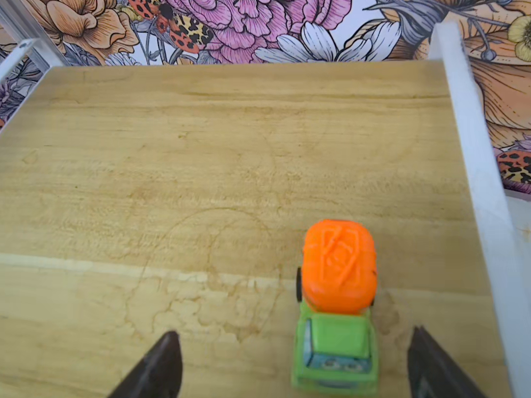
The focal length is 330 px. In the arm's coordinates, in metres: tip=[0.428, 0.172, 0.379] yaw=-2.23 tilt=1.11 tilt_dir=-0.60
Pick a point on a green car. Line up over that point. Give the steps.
Green car: at (337, 343)
Going straight down, the gripper lands at: (296, 356)
Offset right in the image ≈ 0.014 m
Offset up in the image ≈ 0.002 m
Image right, in the arm's axes = (cos(yaw), sin(yaw)) = (cos(-2.23), sin(-2.23)) = (-0.612, -0.790)
Image up, in the arm's axes = (-sin(yaw), cos(yaw)) = (0.790, -0.612)
Move = offset right × image right + offset up × image up = 0.014 × (-0.612, -0.790) + 0.002 × (0.790, -0.612) = (-0.007, -0.012) m
Target = tip + move = (0.428, 0.172) + (-0.007, -0.012) = (0.421, 0.160) m
Length of the move = √((-0.007)² + (-0.012)²) = 0.014 m
Lined up to begin with (within 0.02 m)? 0.014 < 0.02, so yes
